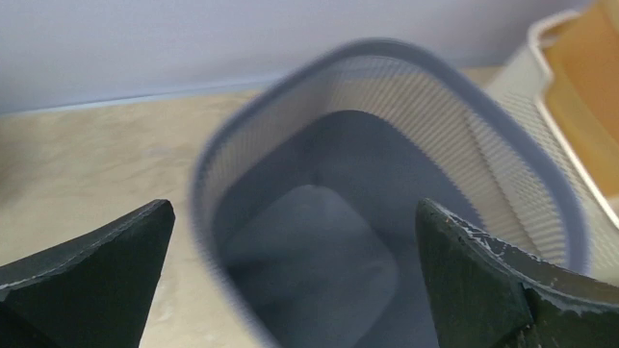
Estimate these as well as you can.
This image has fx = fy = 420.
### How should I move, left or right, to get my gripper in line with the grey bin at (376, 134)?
right

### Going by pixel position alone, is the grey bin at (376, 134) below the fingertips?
no

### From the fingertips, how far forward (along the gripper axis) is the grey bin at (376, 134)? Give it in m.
0.216 m

